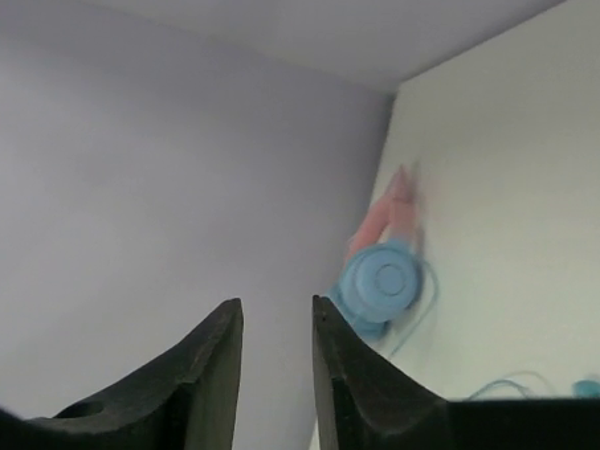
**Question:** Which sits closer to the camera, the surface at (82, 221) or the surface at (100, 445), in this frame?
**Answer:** That's the surface at (100, 445).

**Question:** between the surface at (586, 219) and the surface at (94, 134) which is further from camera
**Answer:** The surface at (94, 134) sits farther back.

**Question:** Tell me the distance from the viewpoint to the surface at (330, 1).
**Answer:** Somewhere near 22.7 in.

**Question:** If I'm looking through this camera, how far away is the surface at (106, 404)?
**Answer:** Around 2.9 in.

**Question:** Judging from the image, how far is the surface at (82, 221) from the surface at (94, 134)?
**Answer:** It's about 5.0 in.

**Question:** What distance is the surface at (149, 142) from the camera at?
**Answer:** 30.3 in from the camera.

